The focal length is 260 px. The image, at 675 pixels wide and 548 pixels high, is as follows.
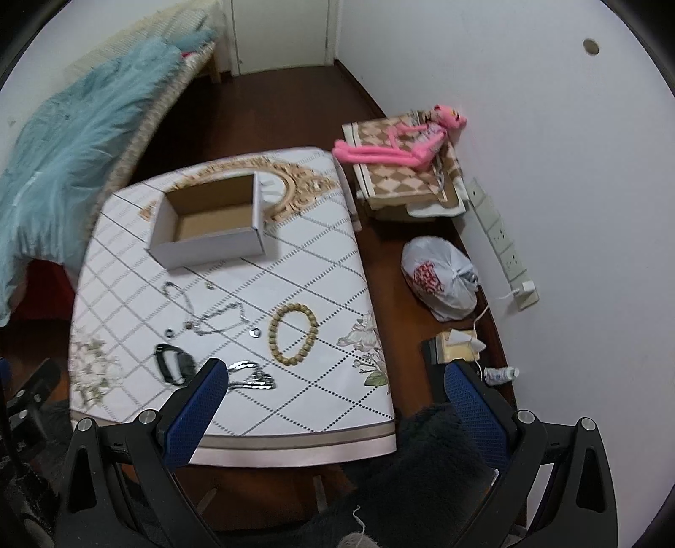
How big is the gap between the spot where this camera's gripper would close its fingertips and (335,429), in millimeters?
224

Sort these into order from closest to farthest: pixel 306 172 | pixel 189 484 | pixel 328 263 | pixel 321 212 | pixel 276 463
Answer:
pixel 276 463
pixel 328 263
pixel 321 212
pixel 306 172
pixel 189 484

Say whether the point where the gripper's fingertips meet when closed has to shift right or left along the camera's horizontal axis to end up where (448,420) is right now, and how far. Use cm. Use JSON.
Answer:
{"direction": "right", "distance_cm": 14.6}

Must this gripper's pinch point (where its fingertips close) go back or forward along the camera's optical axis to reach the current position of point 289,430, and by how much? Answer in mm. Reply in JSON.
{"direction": "forward", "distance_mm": 164}

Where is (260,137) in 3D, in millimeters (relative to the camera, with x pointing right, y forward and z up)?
(-409, 1199, 808)

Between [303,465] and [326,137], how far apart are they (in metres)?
1.389

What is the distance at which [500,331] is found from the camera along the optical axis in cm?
72.9

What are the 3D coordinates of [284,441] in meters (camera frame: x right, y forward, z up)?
(-0.066, 0.286, -0.199)

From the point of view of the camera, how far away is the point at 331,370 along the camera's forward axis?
33.0 cm

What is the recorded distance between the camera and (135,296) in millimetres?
347

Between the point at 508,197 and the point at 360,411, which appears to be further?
the point at 508,197

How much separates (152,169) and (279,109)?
85.0 centimetres

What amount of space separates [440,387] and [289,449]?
596 mm

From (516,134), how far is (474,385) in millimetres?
737

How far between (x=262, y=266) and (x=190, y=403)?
32.5 centimetres

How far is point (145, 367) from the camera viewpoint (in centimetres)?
30.3

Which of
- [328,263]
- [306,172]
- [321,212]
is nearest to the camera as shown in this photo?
[328,263]

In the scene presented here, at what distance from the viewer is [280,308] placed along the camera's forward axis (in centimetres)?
35.3

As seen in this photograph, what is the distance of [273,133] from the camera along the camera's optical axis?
1216mm

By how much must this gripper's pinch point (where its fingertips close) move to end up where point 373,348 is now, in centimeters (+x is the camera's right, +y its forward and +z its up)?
(5.1, 21.8, -4.8)

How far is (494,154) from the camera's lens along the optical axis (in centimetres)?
59.5

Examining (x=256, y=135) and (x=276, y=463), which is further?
(x=256, y=135)

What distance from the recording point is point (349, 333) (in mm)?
352

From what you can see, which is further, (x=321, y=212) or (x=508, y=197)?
(x=508, y=197)

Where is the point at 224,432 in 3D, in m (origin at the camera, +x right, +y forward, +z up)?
(-0.147, 0.282, -0.194)

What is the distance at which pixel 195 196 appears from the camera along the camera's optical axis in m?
0.389

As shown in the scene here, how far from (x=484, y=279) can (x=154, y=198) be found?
0.977 meters
